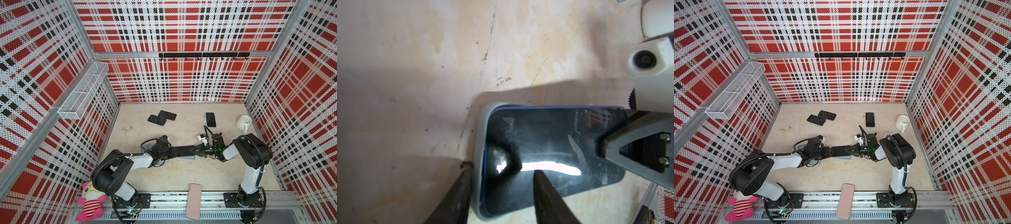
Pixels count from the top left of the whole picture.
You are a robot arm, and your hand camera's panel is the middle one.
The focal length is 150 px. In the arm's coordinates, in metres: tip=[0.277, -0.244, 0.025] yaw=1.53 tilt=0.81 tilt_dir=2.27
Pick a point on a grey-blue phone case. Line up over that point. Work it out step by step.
Grey-blue phone case: at (479, 138)
Going straight down, the gripper lands at: (499, 179)
Offset right in the image ≈ -0.011 m
Offset up in the image ≈ 0.026 m
Image right, in the arm's axes = (cos(yaw), sin(yaw)) = (cos(1.53), sin(1.53)) = (0.041, 0.999)
Image up, in the arm's axes = (-sin(yaw), cos(yaw)) = (-0.999, 0.041)
Move = offset right · image right + offset up · image up = -0.011 · (0.041, 0.999) + 0.026 · (-0.999, 0.041) = (-0.026, -0.010) m
New position = tip + move = (0.277, -0.244) + (-0.026, -0.010) = (0.251, -0.254) m
Distance to move = √((-0.026)² + (-0.010)²) = 0.028 m
Lined up to begin with (within 0.02 m)? 0.028 ≥ 0.02, so no
